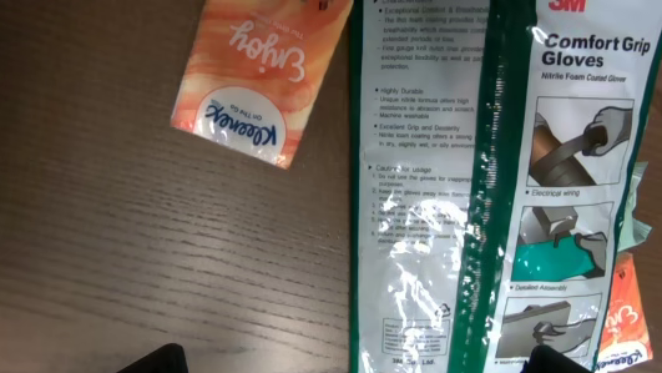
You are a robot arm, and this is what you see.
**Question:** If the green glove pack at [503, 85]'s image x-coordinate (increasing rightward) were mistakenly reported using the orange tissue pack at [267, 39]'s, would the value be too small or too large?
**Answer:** too small

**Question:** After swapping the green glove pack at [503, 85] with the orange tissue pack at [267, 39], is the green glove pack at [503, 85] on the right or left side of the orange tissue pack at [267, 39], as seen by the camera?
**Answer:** left

